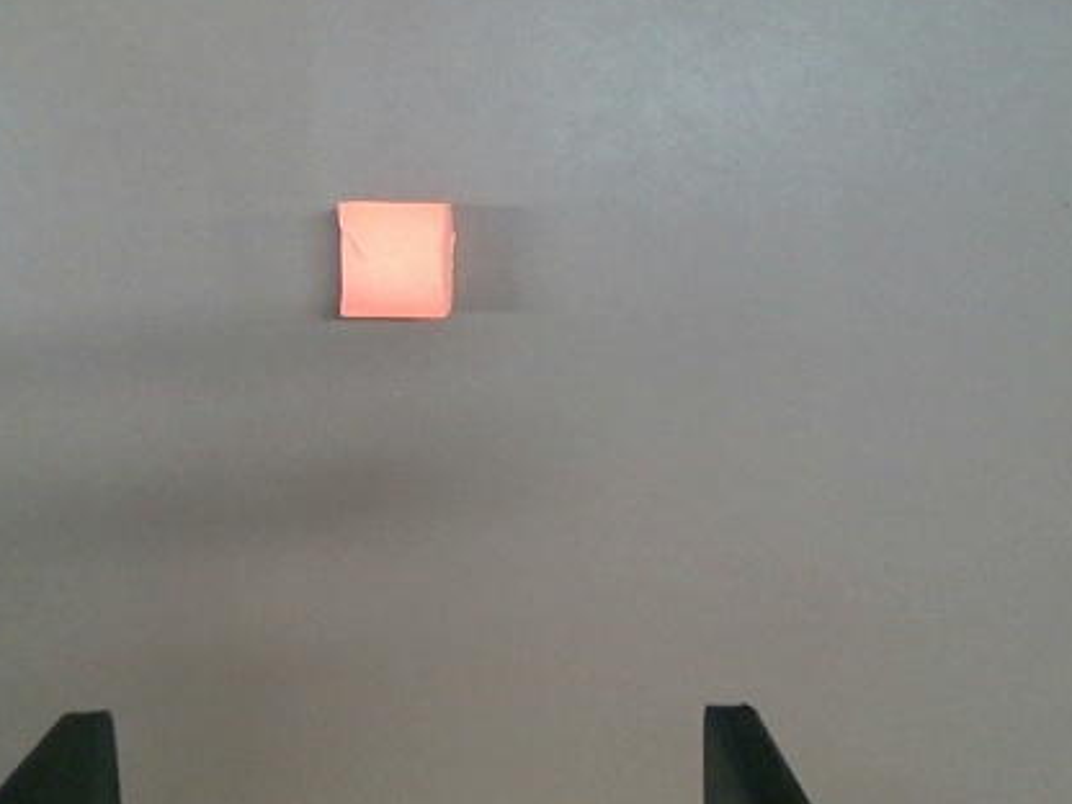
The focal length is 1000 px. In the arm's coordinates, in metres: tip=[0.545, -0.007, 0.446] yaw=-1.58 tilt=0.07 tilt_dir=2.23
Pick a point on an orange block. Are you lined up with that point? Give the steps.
Orange block: at (395, 240)
Spot straight below the gripper: (494, 338)
Gap right in the image ~ -0.054 m
Gap up in the image ~ 0.062 m
Image right, in the arm's axes = (cos(yaw), sin(yaw)) = (cos(-1.58), sin(-1.58)) = (-0.009, -1.000)
Image up, in the arm's axes = (-sin(yaw), cos(yaw)) = (1.000, -0.009)
Move = gap right * image right + gap up * image up = -0.054 * (-0.009, -1.000) + 0.062 * (1.000, -0.009) = (0.062, 0.053) m
Goal = tip + move = (0.545, -0.007) + (0.062, 0.053) = (0.607, 0.046) m
Length of the move = sqrt(0.062**2 + 0.053**2) = 0.082 m
Lined up (within 0.02 m)? 0.082 >= 0.02, so no
